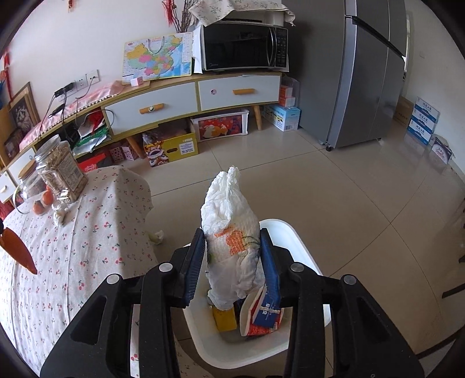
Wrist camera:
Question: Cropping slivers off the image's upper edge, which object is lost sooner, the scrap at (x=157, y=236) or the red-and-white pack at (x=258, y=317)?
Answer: The scrap.

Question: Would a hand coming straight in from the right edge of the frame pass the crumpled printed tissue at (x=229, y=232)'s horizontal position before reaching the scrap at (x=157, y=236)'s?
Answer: Yes.

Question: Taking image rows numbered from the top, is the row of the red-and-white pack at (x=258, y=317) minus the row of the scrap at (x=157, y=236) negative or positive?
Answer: Positive.

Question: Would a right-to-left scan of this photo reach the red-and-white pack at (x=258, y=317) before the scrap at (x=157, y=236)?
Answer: Yes.

